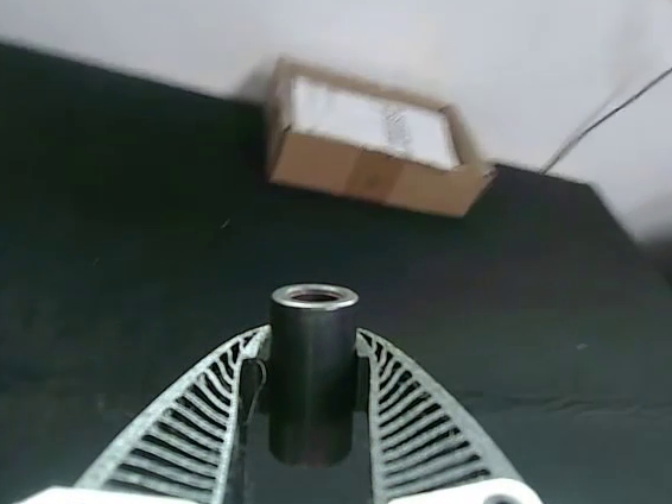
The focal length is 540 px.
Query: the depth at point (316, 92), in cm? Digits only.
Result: 47.4
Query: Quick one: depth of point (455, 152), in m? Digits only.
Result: 0.493
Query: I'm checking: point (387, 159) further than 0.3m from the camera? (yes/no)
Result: yes
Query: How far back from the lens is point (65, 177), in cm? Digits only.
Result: 36.6
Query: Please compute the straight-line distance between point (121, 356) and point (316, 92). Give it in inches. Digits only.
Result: 11.3
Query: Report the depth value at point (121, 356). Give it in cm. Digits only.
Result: 28.6
